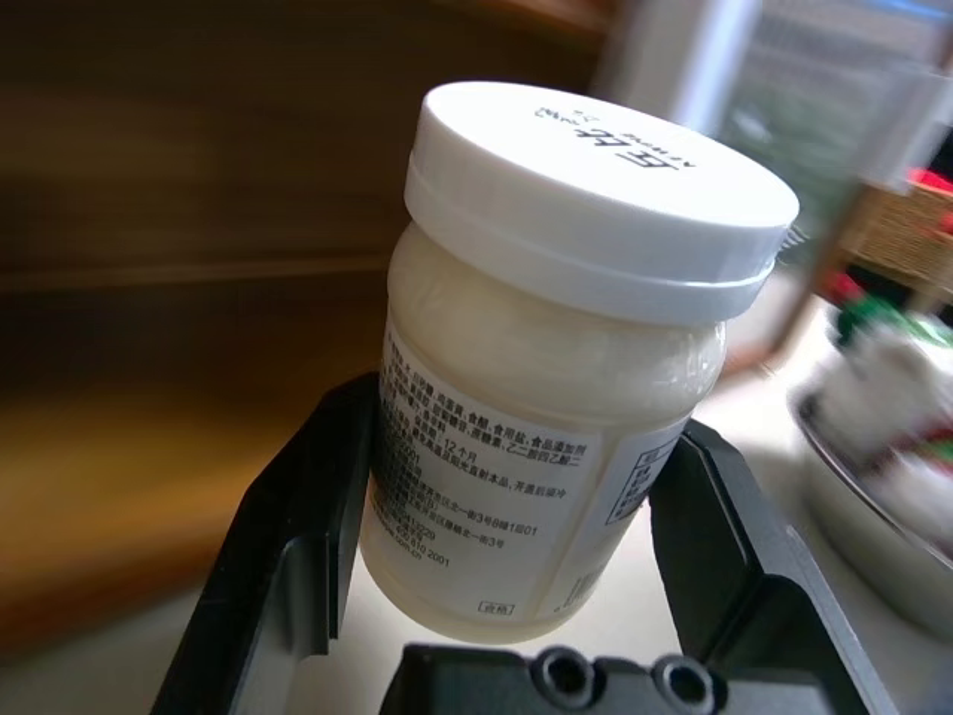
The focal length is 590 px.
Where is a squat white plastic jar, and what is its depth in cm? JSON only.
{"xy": [581, 252], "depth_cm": 6.2}
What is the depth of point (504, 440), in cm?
7.7
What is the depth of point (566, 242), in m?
0.062
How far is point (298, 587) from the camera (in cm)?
7.1
